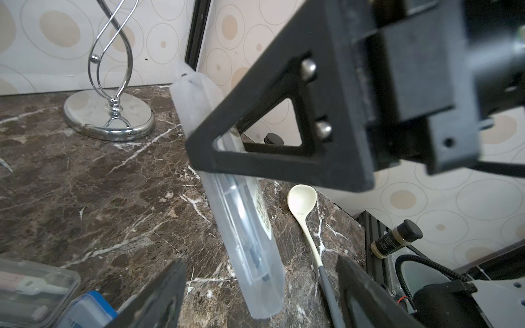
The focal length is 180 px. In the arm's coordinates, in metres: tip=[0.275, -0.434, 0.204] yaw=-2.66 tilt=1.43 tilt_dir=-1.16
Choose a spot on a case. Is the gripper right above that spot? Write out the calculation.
Case: at (241, 222)
Spot straight below the gripper: (260, 267)
Error right in the picture ≈ -0.015 m
Error up in the picture ≈ 0.017 m
Picture right, in the arm's axes = (cos(yaw), sin(yaw)) = (cos(-2.66), sin(-2.66)) = (-0.886, -0.463)
Picture up, in the arm's axes = (-sin(yaw), cos(yaw)) = (0.463, -0.886)
Move = error right * picture right + error up * picture up = -0.015 * (-0.886, -0.463) + 0.017 * (0.463, -0.886) = (0.021, -0.008) m
Goal = tip + move = (0.275, -0.434) + (0.021, -0.008) = (0.296, -0.442) m
Length of the move = sqrt(0.021^2 + (-0.008)^2) = 0.022 m
Lined up (within 0.02 m)? 0.022 >= 0.02, so no
